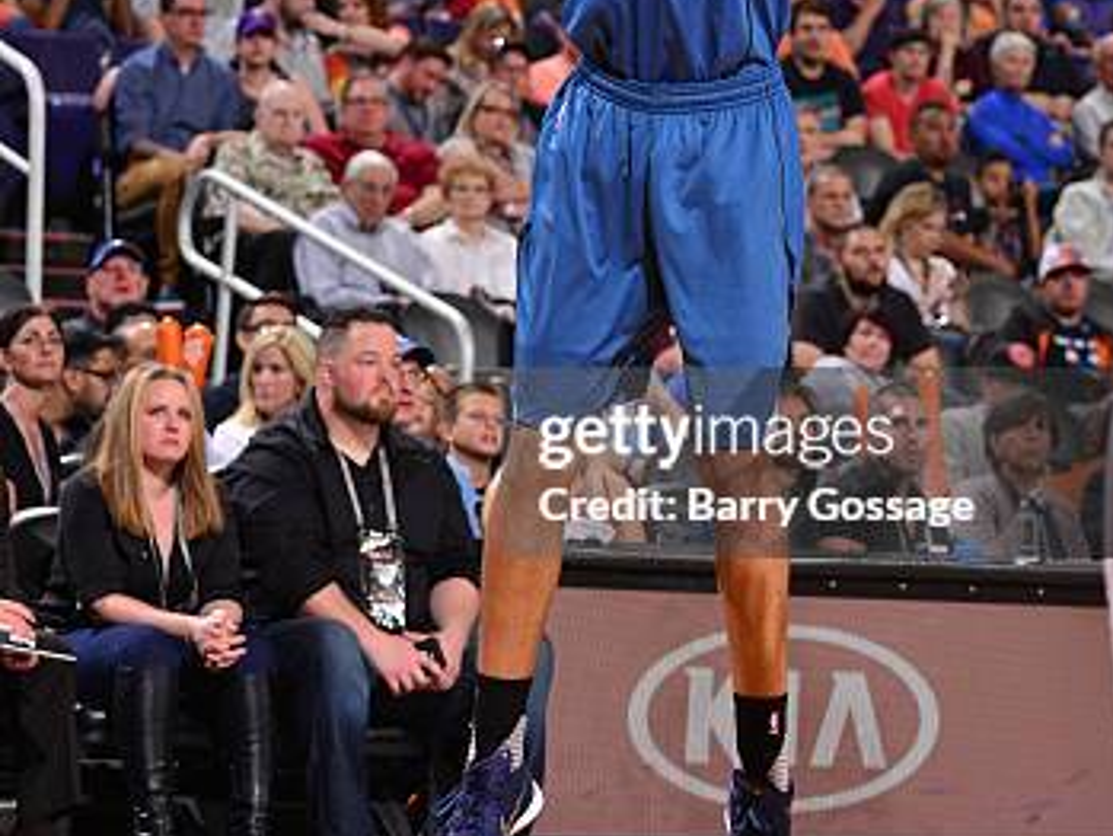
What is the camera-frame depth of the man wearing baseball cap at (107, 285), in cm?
971.1
